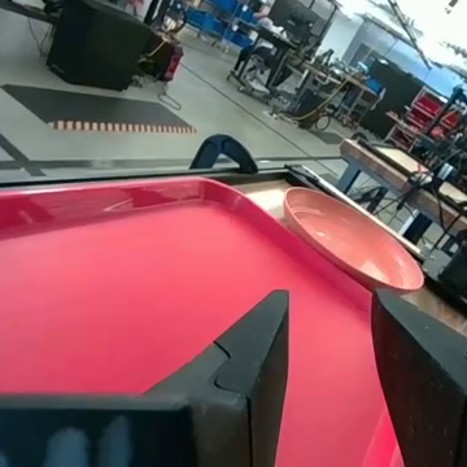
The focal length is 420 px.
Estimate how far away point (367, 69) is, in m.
5.37
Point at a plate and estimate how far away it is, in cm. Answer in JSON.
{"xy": [353, 240], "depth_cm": 71.3}
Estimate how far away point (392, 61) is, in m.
5.26
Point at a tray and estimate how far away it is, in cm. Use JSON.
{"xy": [74, 286], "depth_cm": 30.2}
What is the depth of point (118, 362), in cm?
26.7
